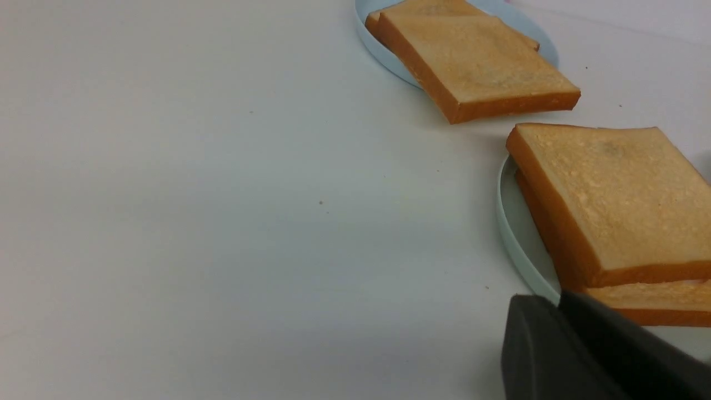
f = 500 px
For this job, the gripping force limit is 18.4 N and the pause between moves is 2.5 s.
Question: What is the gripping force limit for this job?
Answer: The gripping force limit is 18.4 N.

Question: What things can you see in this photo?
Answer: Slices of bread, two plates, a pale tabletop and part of a dark gripper.

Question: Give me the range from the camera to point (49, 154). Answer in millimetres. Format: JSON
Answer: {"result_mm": 261}

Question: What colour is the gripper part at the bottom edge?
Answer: Dark grey or black

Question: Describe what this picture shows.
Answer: Slices of bread with brown crusts rest on two plates on a pale tabletop, with part of a dark gripper at the bottom right.

